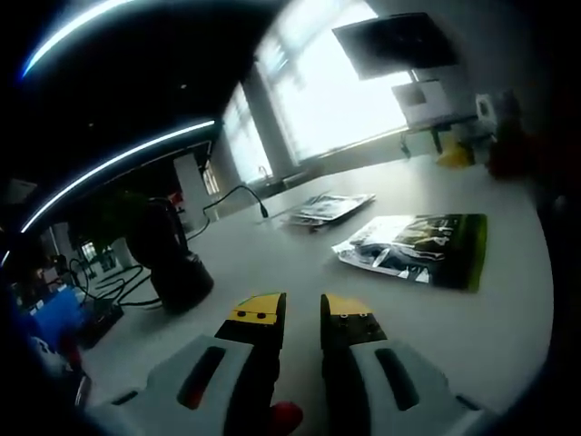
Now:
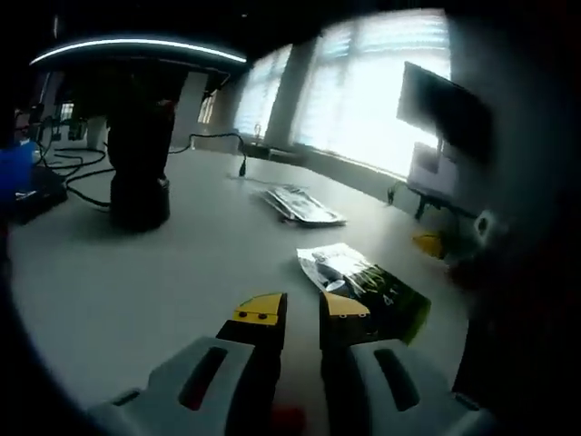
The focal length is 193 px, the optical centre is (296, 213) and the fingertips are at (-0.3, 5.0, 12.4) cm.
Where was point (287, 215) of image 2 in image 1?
[315, 224]
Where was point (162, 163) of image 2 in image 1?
[183, 242]
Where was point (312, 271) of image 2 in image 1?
[352, 257]
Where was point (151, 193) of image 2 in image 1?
[186, 271]
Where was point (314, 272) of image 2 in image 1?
[354, 257]
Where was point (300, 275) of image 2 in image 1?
[345, 266]
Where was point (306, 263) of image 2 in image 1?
[345, 254]
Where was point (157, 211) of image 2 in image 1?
[198, 281]
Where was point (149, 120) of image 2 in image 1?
[152, 214]
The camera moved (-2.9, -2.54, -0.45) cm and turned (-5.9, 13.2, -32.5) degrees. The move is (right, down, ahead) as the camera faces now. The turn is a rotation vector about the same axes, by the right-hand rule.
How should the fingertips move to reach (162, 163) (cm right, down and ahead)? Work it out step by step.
Match in image 1: (183, 242)
Lens distortion: too large to triangulate
Estimated depth ≈ 18.5 cm
Right of the camera ≈ -16.0 cm
Down from the camera ≈ -6.0 cm
From the fingertips = (right, down, depth) − fingertips = (-16.0, -6.0, 18.5) − (-0.3, 5.0, 12.4) = (-15.7, -11.0, 6.1) cm
Between the fingers? no
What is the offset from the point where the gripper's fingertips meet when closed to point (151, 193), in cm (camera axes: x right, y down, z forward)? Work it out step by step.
Match in image 1: (186, 271)
Lens distortion: too large to triangulate
Estimated depth ≈ 18.1 cm
Right of the camera ≈ -17.4 cm
Down from the camera ≈ -2.4 cm
From the fingertips = (right, down, depth) − fingertips = (-17.4, -2.4, 18.1) − (-0.3, 5.0, 12.4) = (-17.1, -7.4, 5.7) cm
Between the fingers? no
